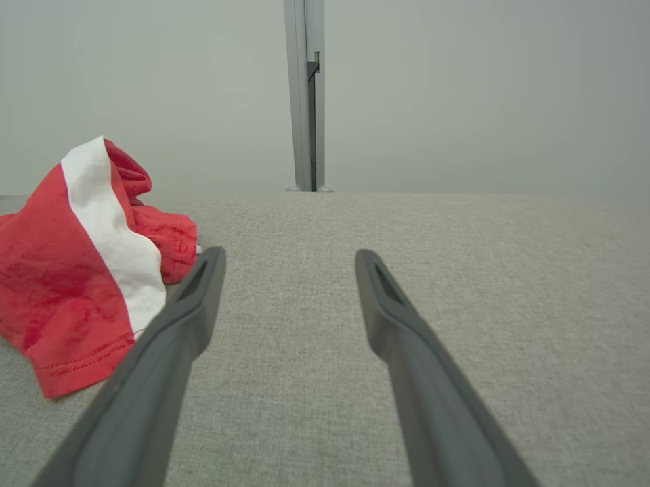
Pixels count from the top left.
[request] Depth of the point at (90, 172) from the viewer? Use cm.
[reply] 21.4 cm
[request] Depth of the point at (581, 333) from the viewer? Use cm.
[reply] 21.9 cm
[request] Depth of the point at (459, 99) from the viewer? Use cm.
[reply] 60.3 cm
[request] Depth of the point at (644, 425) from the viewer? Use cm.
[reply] 16.8 cm
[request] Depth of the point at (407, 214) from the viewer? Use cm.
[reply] 36.3 cm
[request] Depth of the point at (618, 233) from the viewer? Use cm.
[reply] 32.9 cm
